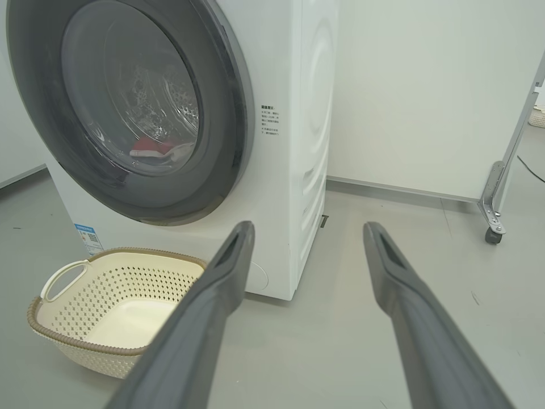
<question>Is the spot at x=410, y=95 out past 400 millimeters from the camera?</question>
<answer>yep</answer>
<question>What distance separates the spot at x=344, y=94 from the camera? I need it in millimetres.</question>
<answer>963</answer>
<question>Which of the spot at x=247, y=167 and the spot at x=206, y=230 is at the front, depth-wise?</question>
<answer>spot at x=247, y=167</answer>
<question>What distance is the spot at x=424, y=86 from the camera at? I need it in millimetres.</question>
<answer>870</answer>
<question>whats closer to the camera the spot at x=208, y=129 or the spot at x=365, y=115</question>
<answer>spot at x=208, y=129</answer>
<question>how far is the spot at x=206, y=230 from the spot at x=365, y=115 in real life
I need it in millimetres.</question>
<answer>686</answer>
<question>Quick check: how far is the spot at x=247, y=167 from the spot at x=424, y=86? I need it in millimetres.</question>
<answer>700</answer>
